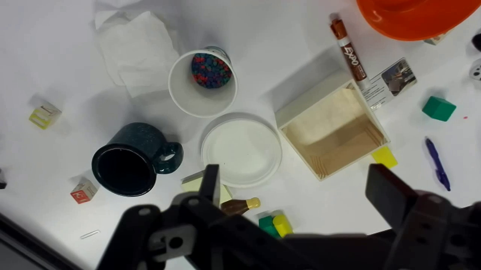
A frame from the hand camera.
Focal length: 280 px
To fit around the dark mug, the fingers should spread 129 millimeters.
